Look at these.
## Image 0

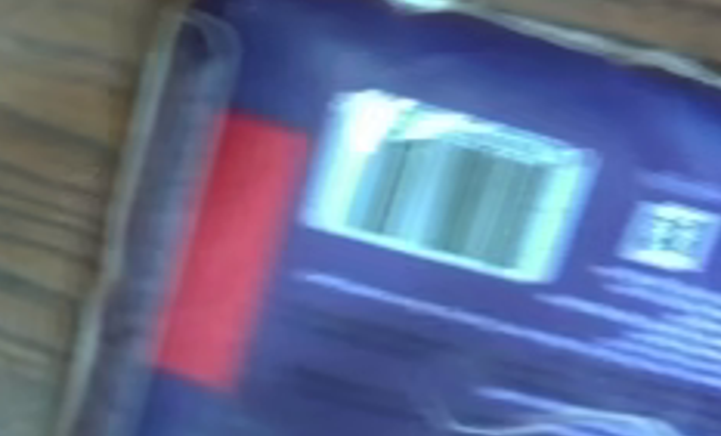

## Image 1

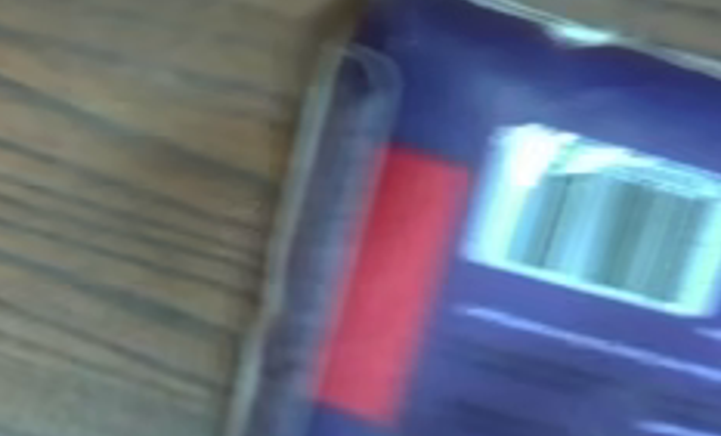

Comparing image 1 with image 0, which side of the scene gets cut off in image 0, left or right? left
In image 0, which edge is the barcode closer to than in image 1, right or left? left
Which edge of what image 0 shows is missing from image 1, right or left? right
